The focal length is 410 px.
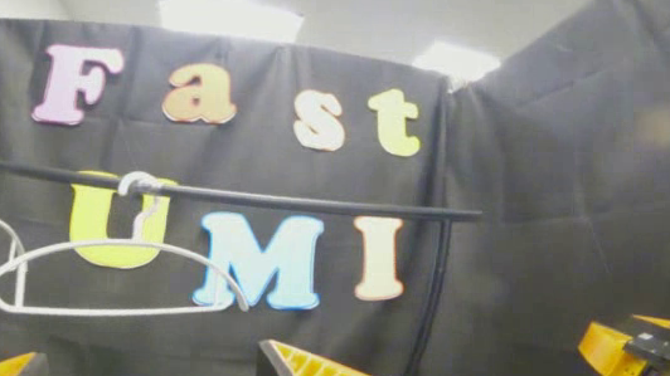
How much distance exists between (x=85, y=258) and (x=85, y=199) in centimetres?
20.4

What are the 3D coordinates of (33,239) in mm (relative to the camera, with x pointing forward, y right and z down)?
(905, -836, 197)

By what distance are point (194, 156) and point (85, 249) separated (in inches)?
18.55

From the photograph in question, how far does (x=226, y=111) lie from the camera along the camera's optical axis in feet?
4.136

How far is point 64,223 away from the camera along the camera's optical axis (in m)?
0.962

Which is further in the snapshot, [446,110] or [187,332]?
[446,110]

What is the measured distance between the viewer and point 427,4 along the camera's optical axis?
273.4 centimetres

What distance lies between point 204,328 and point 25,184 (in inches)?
28.54

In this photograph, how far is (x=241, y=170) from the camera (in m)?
1.220

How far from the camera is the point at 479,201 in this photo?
4.002 feet

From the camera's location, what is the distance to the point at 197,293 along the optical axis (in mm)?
1071

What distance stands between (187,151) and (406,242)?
0.738 meters

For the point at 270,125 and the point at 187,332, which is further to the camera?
the point at 270,125

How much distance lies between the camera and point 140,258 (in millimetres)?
1041

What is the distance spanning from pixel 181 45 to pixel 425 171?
95.8 cm

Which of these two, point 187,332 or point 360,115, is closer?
point 187,332

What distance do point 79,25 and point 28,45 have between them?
0.699 ft

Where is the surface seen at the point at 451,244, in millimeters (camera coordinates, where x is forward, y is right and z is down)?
(1157, 360, 186)

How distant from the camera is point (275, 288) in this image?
1111 millimetres

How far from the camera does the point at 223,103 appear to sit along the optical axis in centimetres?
126.4

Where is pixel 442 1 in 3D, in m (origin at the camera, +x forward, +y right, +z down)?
(2.685, 0.959, -1.459)
